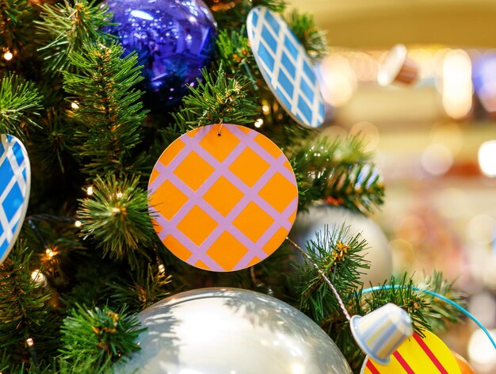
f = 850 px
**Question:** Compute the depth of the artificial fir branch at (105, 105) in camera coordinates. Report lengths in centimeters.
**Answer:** 54.9 centimeters.

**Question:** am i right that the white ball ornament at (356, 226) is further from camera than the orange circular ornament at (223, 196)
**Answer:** Yes.

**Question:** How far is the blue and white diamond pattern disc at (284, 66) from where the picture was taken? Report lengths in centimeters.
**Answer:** 63.3 centimeters.

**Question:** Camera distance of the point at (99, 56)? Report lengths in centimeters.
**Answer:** 53.5 centimeters.

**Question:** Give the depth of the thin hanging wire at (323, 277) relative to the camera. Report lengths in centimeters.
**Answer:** 56.7 centimeters.

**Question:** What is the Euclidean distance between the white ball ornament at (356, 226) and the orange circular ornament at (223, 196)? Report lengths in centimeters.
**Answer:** 15.9 centimeters.

